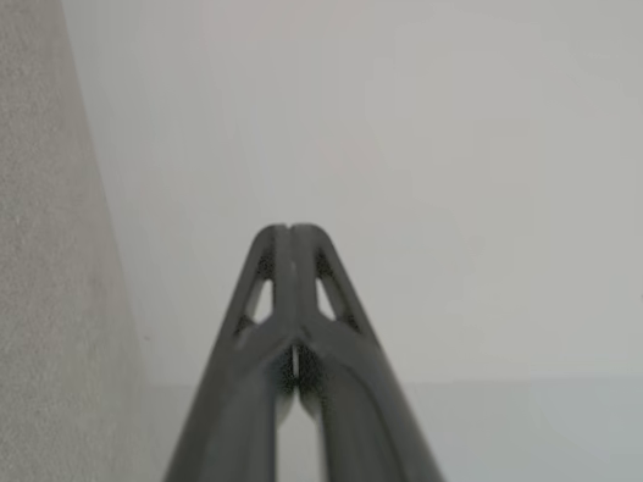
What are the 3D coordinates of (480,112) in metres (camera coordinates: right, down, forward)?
(0.138, -0.112, 0.519)

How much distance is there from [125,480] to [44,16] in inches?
13.95

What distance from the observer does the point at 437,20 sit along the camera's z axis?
1.535 ft

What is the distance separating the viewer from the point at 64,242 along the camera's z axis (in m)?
0.360

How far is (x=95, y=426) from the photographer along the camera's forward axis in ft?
1.384

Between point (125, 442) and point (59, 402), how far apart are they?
0.508 feet

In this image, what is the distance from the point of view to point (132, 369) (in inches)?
20.29

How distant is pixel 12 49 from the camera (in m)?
0.290

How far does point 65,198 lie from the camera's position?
35.9cm

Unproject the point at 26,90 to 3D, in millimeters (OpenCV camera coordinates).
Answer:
(-157, -79, 305)

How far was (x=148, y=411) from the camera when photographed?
1.905 ft

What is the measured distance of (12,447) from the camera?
0.301 meters

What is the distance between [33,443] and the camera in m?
0.322

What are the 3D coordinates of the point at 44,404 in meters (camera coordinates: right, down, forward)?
(-0.151, 0.088, 0.336)
